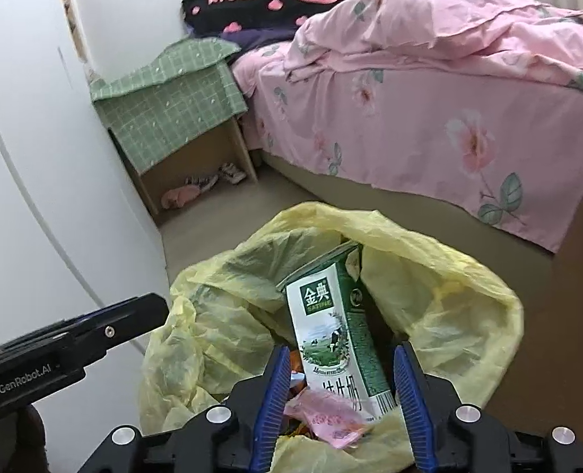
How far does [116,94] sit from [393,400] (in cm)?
147.8

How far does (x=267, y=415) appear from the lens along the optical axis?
80mm

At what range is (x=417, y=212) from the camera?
0.701m

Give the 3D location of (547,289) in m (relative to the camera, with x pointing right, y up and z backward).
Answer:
(0.149, -0.028, -0.147)

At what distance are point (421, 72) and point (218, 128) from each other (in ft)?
4.528

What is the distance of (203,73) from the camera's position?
1311 millimetres

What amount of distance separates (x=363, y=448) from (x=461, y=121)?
0.516 meters

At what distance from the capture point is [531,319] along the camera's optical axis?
0.449ft

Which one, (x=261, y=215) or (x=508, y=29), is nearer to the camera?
(x=508, y=29)

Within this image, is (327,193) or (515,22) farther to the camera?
(327,193)

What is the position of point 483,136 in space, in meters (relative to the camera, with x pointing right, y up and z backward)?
(0.292, 0.166, -0.436)

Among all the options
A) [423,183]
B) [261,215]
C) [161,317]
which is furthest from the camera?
[261,215]

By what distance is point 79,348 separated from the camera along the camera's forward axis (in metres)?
0.115

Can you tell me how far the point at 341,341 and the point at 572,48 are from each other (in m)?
0.454

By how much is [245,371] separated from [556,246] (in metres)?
0.461

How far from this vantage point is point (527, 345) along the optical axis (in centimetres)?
12.6

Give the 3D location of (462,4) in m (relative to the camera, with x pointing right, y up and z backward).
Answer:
(0.240, 0.372, -0.361)

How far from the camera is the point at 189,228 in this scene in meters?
1.542

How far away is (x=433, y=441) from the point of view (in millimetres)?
62

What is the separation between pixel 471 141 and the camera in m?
0.464

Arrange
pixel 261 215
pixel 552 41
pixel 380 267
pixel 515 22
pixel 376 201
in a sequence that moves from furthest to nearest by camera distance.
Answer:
pixel 261 215 > pixel 376 201 > pixel 515 22 > pixel 552 41 > pixel 380 267

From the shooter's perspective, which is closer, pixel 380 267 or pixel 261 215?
pixel 380 267

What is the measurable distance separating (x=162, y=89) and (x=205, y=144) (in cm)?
49.0
